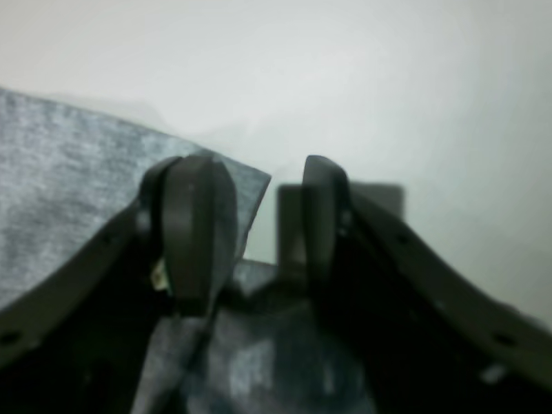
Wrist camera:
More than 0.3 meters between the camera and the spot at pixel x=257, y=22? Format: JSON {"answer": false}
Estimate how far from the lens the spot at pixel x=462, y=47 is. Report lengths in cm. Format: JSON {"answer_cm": 10.4}
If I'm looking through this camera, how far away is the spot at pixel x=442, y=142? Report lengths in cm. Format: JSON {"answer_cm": 10.8}
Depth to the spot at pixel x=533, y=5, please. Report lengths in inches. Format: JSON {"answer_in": 3.9}
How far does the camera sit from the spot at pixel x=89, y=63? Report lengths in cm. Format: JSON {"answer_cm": 12.2}
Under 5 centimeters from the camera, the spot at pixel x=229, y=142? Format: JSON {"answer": false}
